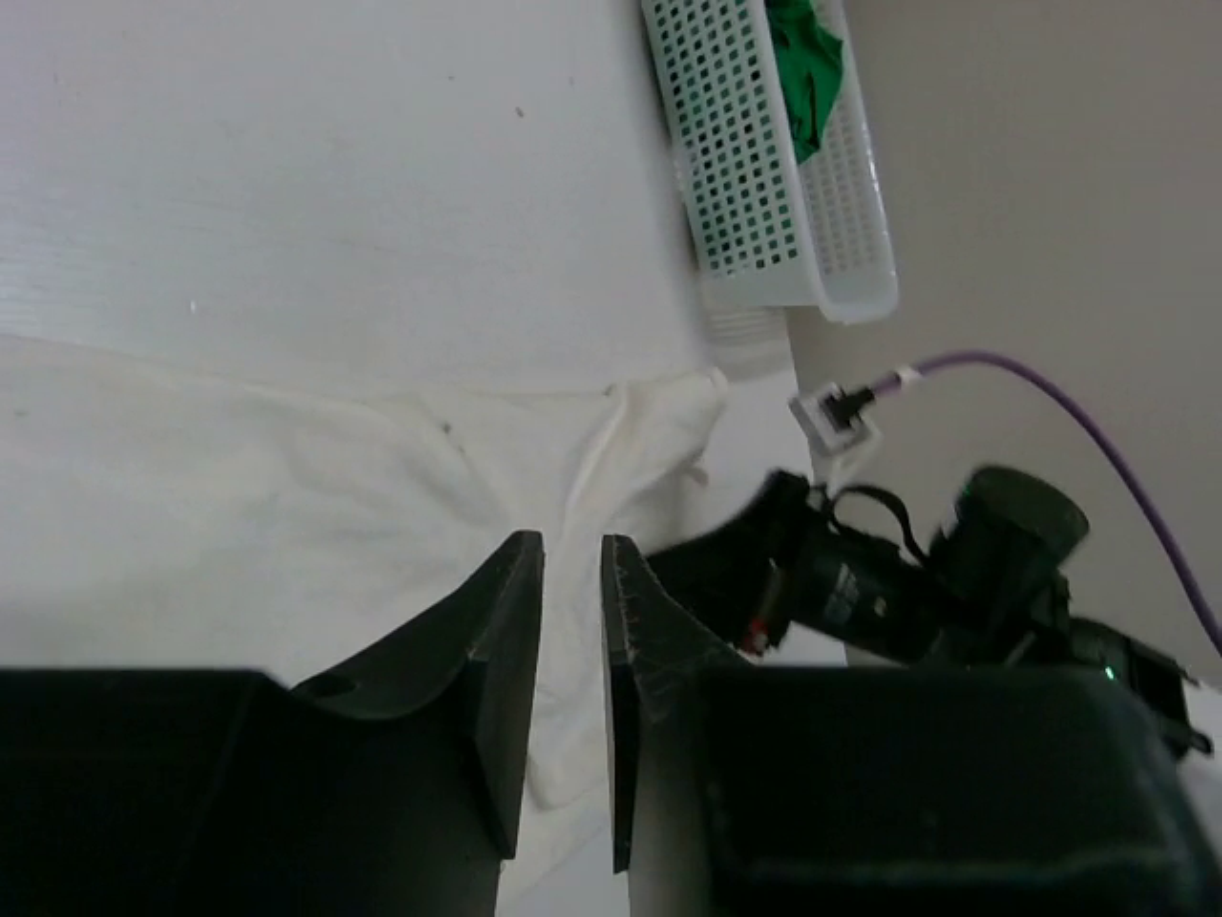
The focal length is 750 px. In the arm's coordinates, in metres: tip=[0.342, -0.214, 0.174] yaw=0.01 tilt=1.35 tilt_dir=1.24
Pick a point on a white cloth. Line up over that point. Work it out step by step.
White cloth: pixel (201, 520)
Where the gripper would land: (157, 596)
Offset right in the image ≈ 0.009 m
Offset up in the image ≈ 0.026 m
Image right, in the arm's axes = (cos(yaw), sin(yaw)) = (cos(0.01), sin(0.01)) = (1.000, 0.010)
Image up, in the arm's axes = (-sin(yaw), cos(yaw)) = (-0.010, 1.000)
Move = offset right · image right + offset up · image up = 0.009 · (1.000, 0.010) + 0.026 · (-0.010, 1.000) = (0.009, 0.026) m
Target = tip + move = (0.342, -0.214) + (0.009, 0.026) = (0.351, -0.188) m
Distance to move = √(0.009² + 0.026²) = 0.028 m
Lined up before moving (within 0.02 m)? 0.028 ≥ 0.02, so no
